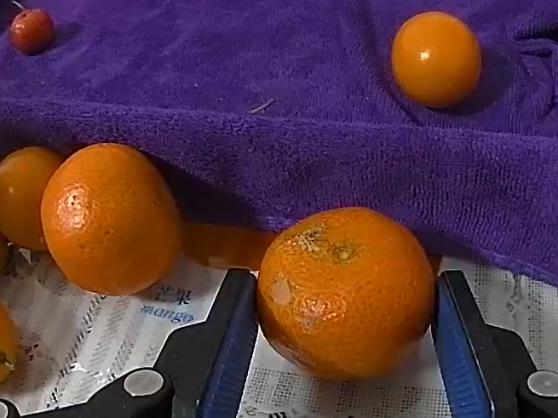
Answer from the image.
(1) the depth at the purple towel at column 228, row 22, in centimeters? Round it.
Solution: 23
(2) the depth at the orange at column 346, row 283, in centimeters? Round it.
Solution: 10
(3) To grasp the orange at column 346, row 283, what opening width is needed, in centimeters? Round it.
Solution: 4
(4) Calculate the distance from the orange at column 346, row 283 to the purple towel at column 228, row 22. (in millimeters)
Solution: 164
